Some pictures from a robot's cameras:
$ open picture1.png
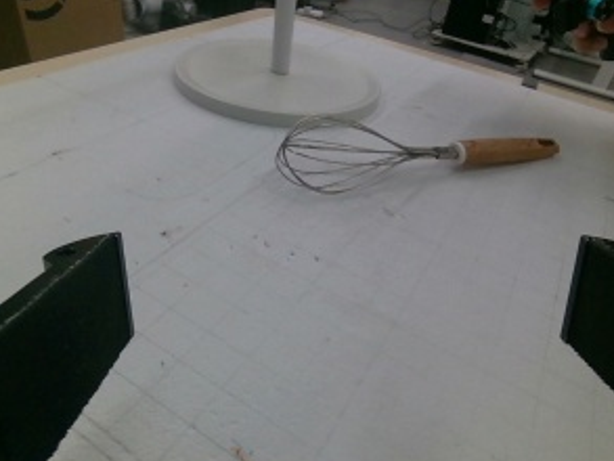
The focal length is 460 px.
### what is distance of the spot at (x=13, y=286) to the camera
About 21.7 cm from the camera.

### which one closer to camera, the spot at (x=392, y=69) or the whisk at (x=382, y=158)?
The whisk at (x=382, y=158) sits closer.

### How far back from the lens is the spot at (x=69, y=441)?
Close to 16.5 cm.

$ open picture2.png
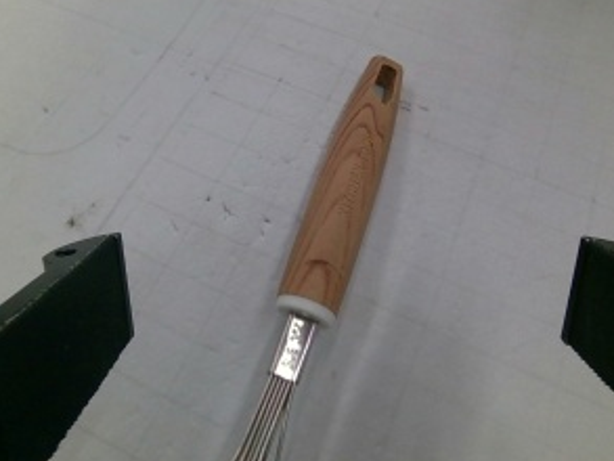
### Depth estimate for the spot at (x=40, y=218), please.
Estimated at 17.4 cm.

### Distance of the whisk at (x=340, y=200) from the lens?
It's roughly 16.0 cm from the lens.

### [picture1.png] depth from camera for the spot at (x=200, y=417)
Somewhere near 17.9 cm.

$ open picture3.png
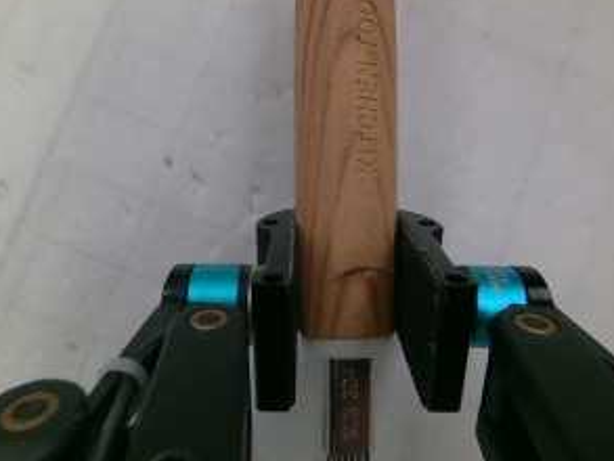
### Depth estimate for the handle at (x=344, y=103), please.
The handle at (x=344, y=103) sits about 8.1 cm away.

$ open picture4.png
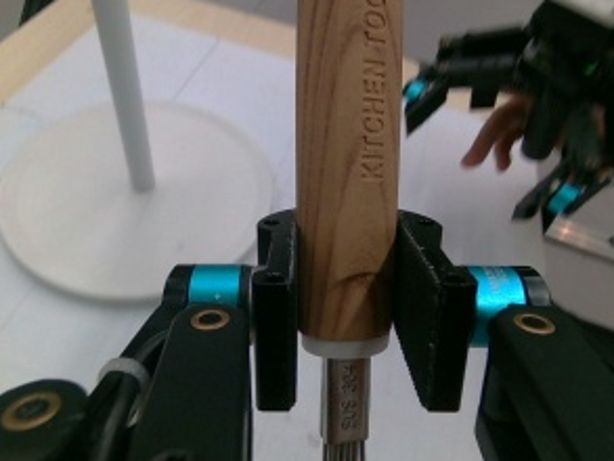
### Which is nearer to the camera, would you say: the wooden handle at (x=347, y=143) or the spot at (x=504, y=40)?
The wooden handle at (x=347, y=143) is nearer the lens.

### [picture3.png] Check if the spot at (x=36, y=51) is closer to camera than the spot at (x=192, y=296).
no

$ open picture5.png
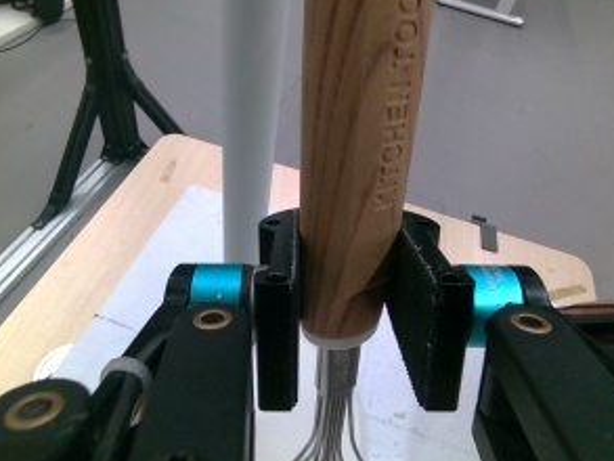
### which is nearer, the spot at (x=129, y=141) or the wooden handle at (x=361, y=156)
The wooden handle at (x=361, y=156) is closer.

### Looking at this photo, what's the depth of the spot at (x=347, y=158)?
Somewhere near 8.0 cm.

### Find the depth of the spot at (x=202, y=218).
The camera is 51.5 cm from the spot at (x=202, y=218).

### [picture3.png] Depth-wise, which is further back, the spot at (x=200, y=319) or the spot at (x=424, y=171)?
Probably the spot at (x=424, y=171).

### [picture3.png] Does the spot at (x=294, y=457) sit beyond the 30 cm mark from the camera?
no

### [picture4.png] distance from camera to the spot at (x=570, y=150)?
Estimated at 26.6 cm.

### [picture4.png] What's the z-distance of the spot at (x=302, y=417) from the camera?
It's 28.7 cm away.

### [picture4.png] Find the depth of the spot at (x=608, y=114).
About 27.0 cm.

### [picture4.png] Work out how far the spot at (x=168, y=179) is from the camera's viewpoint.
Maybe 37.0 cm.

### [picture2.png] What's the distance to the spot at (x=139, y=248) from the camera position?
17.1 cm.

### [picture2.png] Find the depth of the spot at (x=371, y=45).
It's 21.9 cm away.

